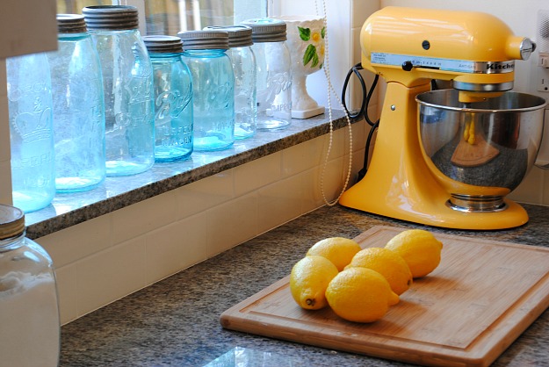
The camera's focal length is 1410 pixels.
The photo places the clear glass jar seen at (77,107) at a depth of 193 cm.
In terms of distance to the camera, between the lemon seen at (360,295) and the black power cord seen at (362,109) the larger belongs to the black power cord.
Seen from the camera, the stainless steel mixing bowl seen at (487,147) lies at a depth of 218 cm.
In camera coordinates, the yellow stand mixer seen at (399,128) has a depth of 232 cm.
Between the lemon seen at (360,295) and the white ceramic pedestal vase seen at (305,60), the distance is 66 cm.
From the look of it, the white ceramic pedestal vase seen at (305,60) is 235 cm from the camera.
Of the spot at (311,171) and the spot at (241,291), the more distant from the viewpoint is the spot at (311,171).
